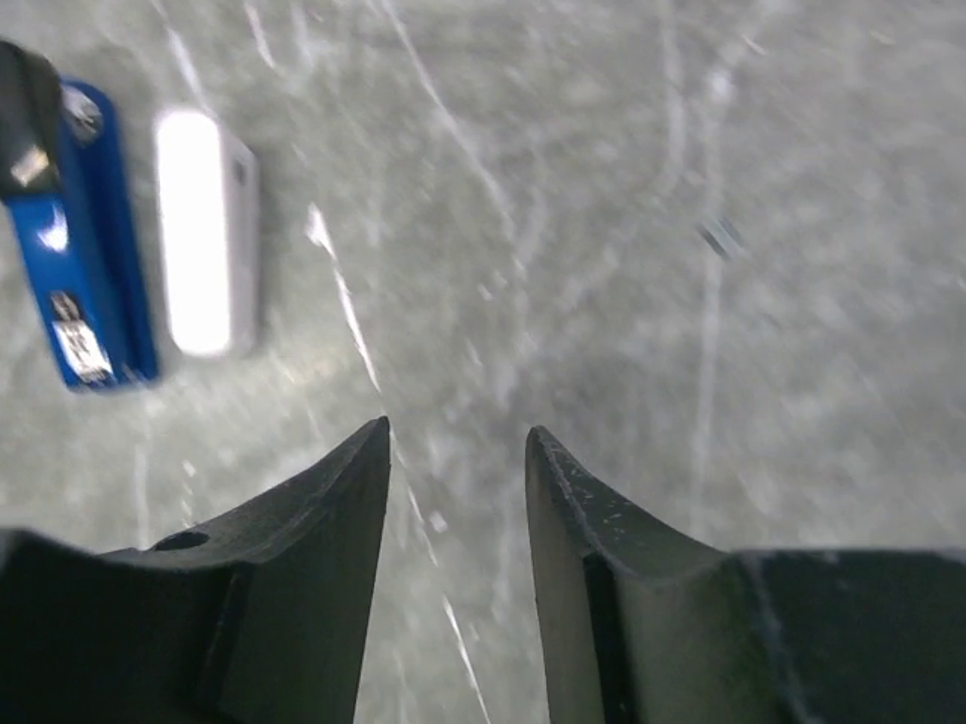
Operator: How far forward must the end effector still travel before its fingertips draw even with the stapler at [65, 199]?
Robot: Approximately 12.7 cm.
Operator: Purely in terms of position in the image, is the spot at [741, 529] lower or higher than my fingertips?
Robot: Lower.
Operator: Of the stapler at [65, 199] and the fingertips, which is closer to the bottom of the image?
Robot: The fingertips.
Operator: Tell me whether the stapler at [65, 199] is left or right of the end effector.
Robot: Left.
